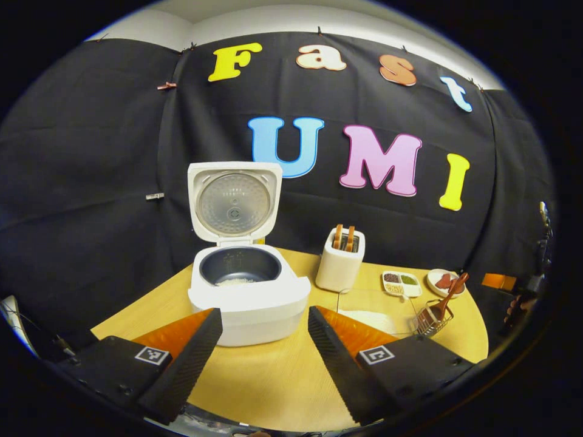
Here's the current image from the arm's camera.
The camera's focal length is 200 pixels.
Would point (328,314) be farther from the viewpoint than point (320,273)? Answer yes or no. No
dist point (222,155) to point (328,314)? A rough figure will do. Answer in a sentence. It's about 85 centimeters.
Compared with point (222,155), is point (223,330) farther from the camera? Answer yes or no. No
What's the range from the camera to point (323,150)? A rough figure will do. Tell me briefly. Estimated at 72 centimeters.
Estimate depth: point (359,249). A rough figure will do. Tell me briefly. Looks like 54 centimeters.
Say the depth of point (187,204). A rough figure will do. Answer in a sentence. I'd say 88 centimeters.
